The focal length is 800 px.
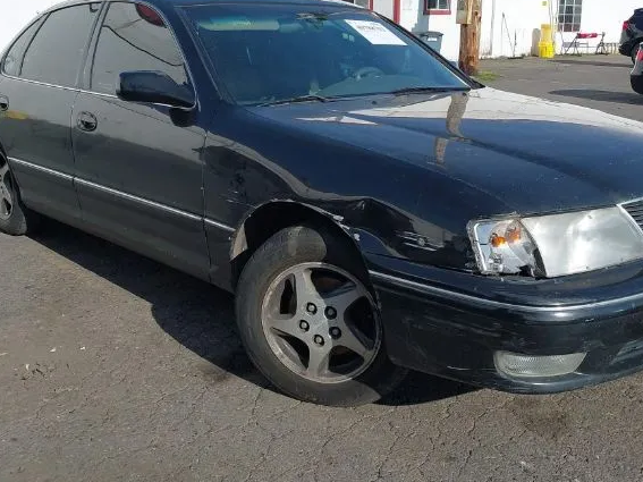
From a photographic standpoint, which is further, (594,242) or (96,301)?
(96,301)

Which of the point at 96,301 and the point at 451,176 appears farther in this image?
the point at 96,301

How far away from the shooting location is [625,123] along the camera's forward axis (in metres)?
3.50

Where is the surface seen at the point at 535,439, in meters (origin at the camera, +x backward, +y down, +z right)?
(-2.96, 0.73, 0.79)

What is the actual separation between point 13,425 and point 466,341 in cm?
177

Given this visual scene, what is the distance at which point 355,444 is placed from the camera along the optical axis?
2.93m

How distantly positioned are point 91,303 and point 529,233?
8.53 feet

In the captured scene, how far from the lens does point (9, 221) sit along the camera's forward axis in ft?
17.5

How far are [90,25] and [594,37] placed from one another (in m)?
26.6

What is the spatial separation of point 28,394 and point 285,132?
1.52 m

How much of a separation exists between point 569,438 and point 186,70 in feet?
7.33

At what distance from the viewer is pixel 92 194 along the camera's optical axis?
4.15m

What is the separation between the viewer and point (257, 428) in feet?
9.98

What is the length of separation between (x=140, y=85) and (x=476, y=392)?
6.36 feet

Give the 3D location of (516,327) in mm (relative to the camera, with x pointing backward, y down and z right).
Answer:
(-2466, 265, 602)

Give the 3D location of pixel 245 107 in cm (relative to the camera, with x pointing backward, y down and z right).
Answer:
(-340, -57, -33)

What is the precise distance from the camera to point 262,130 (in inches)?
127

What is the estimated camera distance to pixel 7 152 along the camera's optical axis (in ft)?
16.4

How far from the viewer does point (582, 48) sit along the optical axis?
27.6 metres

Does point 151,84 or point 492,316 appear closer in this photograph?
point 492,316

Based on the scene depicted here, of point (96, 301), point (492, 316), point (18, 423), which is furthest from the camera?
point (96, 301)

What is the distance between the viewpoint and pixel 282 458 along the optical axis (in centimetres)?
284

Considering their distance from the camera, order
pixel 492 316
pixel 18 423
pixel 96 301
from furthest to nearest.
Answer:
pixel 96 301, pixel 18 423, pixel 492 316
